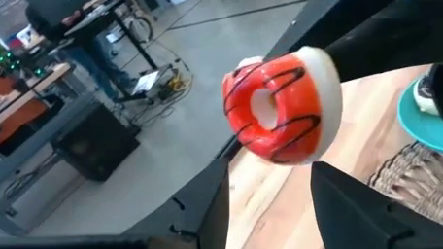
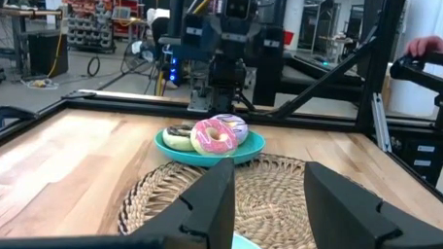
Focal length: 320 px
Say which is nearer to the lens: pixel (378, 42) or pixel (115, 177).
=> pixel (115, 177)
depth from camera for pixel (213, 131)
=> ~0.48 m
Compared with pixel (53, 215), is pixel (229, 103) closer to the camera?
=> nope
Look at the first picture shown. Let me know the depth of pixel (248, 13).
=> ~3.99 m
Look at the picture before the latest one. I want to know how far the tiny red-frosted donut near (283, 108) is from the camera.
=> ~0.09 m
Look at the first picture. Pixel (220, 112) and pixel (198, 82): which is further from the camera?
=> pixel (198, 82)
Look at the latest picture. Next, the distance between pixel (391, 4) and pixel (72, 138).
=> ~0.62 m
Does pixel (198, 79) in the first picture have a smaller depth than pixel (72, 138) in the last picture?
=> nope
